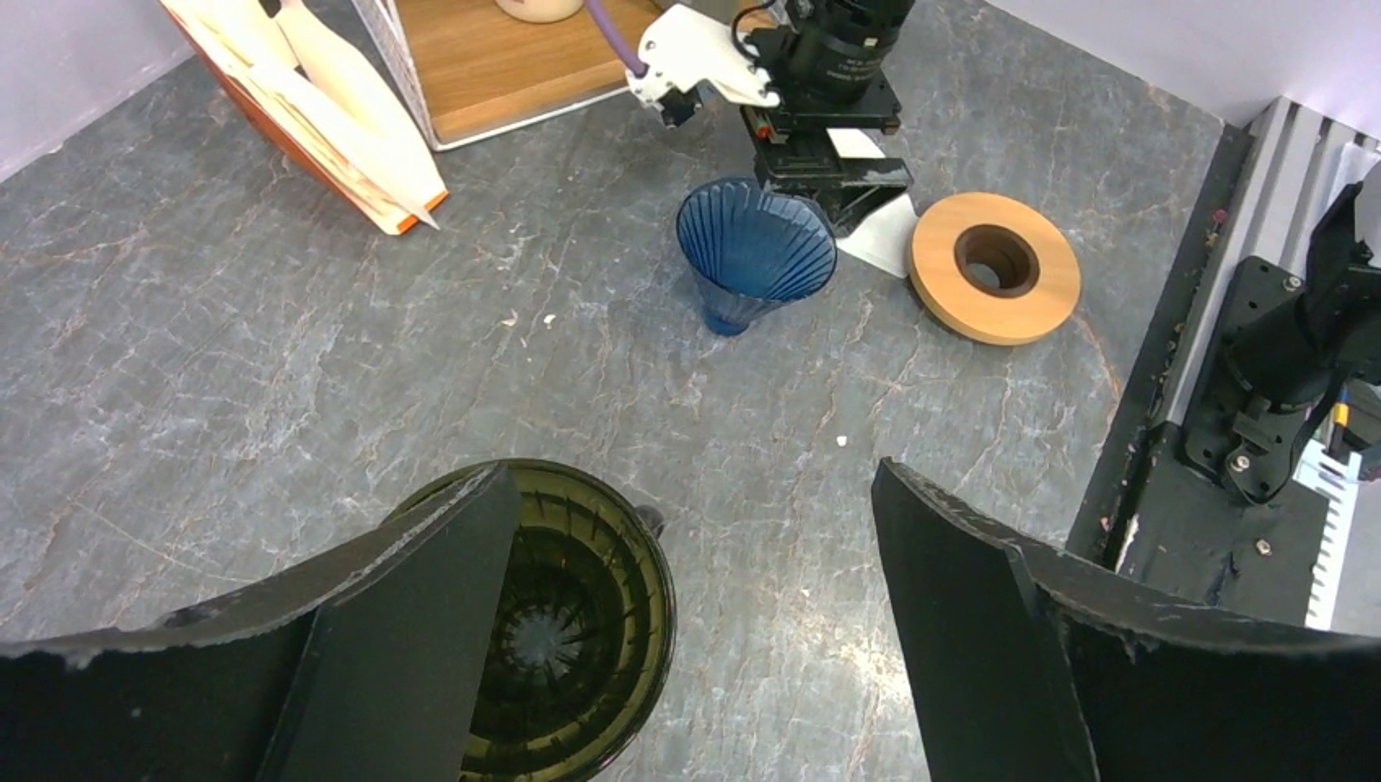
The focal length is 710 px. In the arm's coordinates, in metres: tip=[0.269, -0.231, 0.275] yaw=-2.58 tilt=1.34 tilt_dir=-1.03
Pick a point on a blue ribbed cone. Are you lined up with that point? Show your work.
Blue ribbed cone: pixel (754, 237)
Where the gripper would land if lowered straight down: (676, 572)
Error right in the picture: about 0.050 m
Error up in the picture: about 0.234 m
Picture right, in the arm's axes = (cos(yaw), sin(yaw)) = (cos(-2.58), sin(-2.58)) = (-0.846, -0.533)
Picture up, in the arm's axes = (-sin(yaw), cos(yaw)) = (0.533, -0.846)
Move = error right * picture right + error up * picture up = 0.050 * (-0.846, -0.533) + 0.234 * (0.533, -0.846) = (0.082, -0.225) m
New position = tip + move = (0.269, -0.231) + (0.082, -0.225) = (0.351, -0.456) m
Distance to move = sqrt(0.082^2 + (-0.225)^2) = 0.239 m
Lined up (within 0.02 m)? 0.239 >= 0.02, so no
